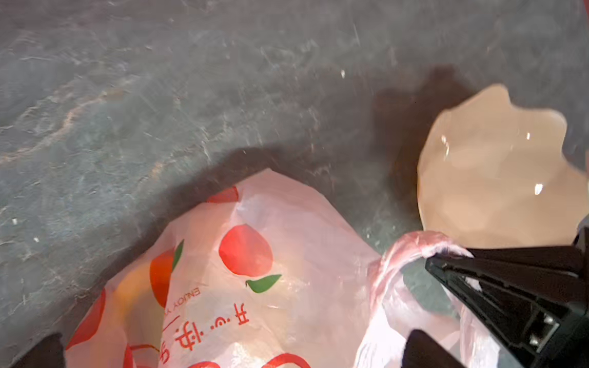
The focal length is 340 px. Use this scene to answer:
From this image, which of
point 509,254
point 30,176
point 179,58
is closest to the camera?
point 509,254

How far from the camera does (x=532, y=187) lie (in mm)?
530

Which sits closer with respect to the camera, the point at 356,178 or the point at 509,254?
the point at 509,254

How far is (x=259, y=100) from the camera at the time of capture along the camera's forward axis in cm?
43.2

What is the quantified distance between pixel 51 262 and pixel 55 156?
10.8 cm

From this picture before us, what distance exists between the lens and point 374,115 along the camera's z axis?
487mm

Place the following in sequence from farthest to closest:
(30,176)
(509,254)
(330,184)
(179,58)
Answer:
(330,184), (179,58), (30,176), (509,254)

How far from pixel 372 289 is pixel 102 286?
0.924 ft

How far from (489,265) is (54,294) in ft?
1.280

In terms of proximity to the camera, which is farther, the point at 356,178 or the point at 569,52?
the point at 569,52

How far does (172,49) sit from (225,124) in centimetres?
10.9

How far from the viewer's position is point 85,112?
1.176 ft

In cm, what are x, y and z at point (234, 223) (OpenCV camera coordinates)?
(-5.9, 3.5, 33.3)

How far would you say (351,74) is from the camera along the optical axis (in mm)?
480

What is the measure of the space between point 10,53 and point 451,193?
1.876 ft

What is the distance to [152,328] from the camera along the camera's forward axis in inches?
11.82

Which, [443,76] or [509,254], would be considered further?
[443,76]

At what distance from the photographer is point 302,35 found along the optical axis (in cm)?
45.9

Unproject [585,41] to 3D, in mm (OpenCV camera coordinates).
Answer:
(453, -215, 625)

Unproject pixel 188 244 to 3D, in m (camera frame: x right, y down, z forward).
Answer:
(-0.103, 0.054, 0.325)

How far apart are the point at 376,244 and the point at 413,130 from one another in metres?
0.156

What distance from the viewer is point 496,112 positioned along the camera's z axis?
1.610 ft

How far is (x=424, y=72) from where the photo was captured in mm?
519
